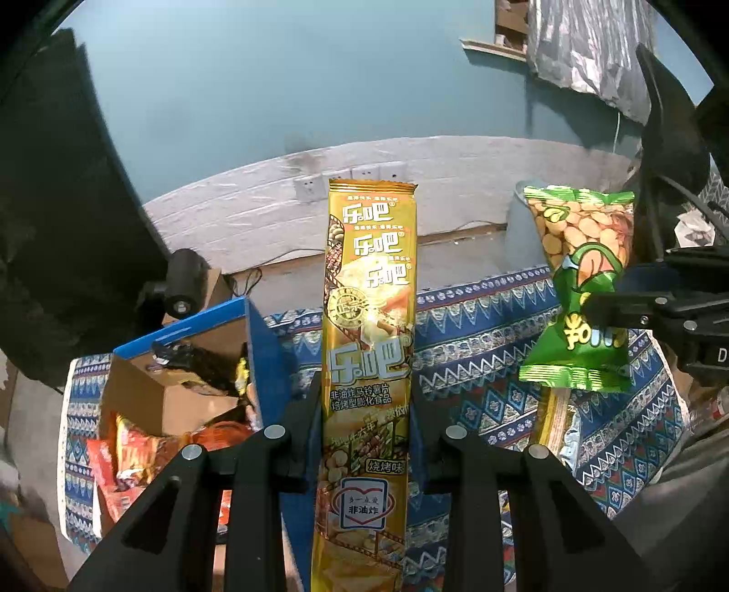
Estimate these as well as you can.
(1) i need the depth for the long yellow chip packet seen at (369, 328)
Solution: Maybe 10.5 cm.
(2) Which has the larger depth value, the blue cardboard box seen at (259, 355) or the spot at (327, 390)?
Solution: It's the blue cardboard box seen at (259, 355).
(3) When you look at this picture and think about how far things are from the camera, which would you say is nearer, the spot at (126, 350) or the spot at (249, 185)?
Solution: Looks like the spot at (126, 350).
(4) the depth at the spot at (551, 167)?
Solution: That's 79.1 cm.
